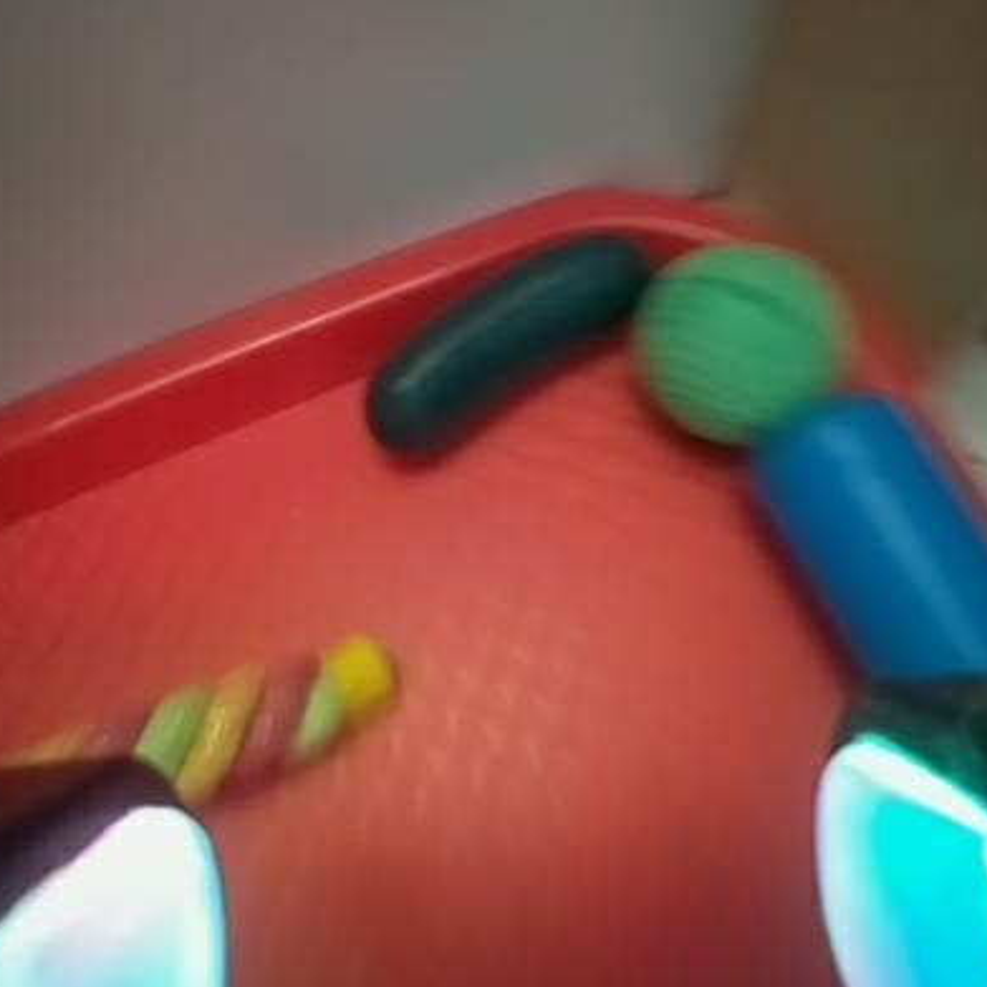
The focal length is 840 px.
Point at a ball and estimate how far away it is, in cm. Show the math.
Location: (738, 324)
Edges: (742, 246), (742, 443)
Size in the image = 443 - 246 = 197 px
Actual size: about 3.7 cm
Depth = focal length * actual size / size in the image = 840 * 3.7 / 197 = 15.8 cm
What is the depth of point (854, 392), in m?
0.159
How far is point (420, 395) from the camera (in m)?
0.161
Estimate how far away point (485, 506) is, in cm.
16.9
